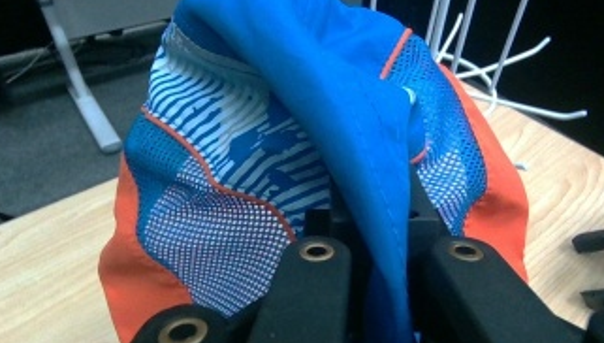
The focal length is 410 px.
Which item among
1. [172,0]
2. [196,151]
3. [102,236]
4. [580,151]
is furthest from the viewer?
[172,0]

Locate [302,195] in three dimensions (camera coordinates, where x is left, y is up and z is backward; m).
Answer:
(0.000, -0.007, -0.113)

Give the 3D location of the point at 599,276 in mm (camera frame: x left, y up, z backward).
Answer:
(-321, -113, -416)

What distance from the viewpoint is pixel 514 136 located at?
590mm

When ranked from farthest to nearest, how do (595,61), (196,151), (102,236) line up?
(595,61) → (102,236) → (196,151)

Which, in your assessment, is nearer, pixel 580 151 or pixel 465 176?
pixel 465 176

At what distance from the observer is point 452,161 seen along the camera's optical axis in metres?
0.131

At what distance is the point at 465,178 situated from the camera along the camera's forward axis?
130 mm

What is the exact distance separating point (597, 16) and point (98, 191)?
44.32 inches

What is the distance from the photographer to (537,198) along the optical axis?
0.497 m

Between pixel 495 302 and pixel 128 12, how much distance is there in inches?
69.70

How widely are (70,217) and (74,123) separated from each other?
1.271 metres

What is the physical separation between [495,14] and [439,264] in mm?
1285

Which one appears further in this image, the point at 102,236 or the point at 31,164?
the point at 31,164

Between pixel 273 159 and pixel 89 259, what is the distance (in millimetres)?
380

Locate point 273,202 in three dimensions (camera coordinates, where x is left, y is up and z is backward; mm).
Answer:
(8, -9, -116)

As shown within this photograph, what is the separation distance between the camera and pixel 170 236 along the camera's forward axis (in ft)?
0.413

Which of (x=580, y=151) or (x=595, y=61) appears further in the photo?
(x=595, y=61)

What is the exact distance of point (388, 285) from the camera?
0.249 ft

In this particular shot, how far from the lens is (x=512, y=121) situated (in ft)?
2.023

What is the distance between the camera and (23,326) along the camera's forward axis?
370 millimetres

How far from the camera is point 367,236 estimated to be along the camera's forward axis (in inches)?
3.13

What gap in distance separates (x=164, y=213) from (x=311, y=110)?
6.5 cm
